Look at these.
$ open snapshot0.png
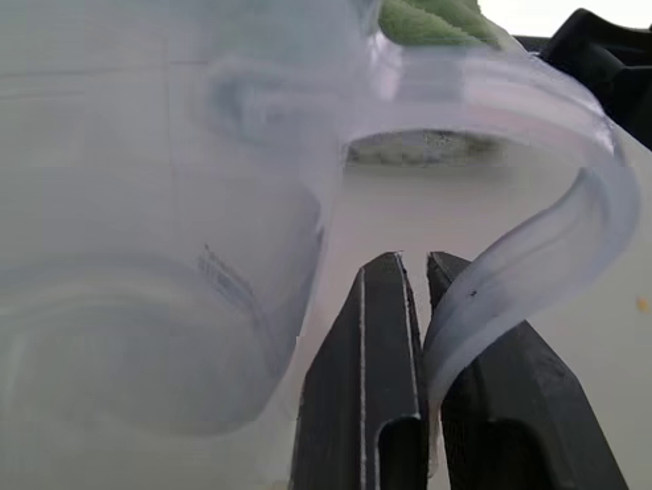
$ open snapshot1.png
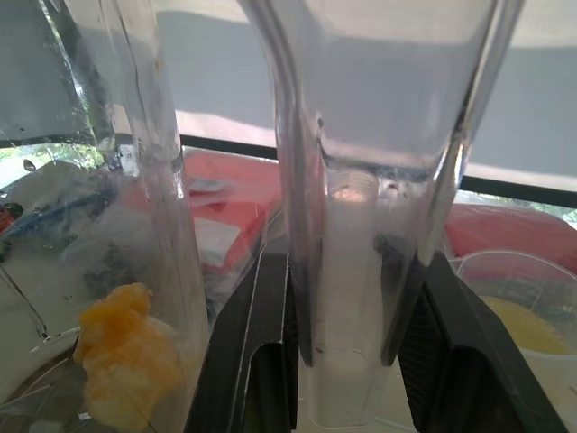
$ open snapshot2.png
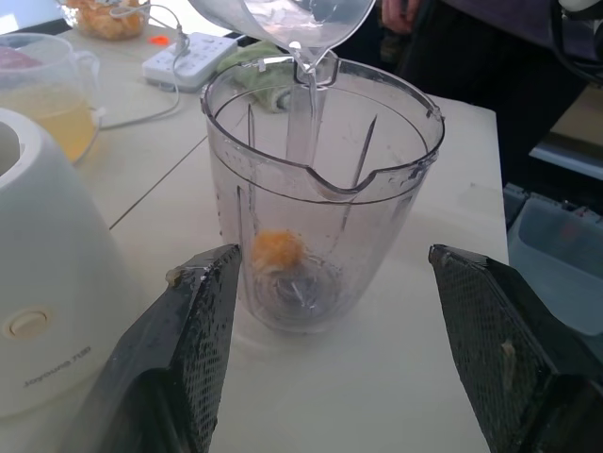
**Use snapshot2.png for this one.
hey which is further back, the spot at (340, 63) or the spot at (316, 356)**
the spot at (316, 356)

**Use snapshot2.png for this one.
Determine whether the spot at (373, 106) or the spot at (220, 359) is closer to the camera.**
the spot at (220, 359)

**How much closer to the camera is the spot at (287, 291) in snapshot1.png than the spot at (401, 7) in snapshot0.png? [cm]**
15.5 cm

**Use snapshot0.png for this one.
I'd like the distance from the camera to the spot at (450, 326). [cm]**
about 6.9 cm

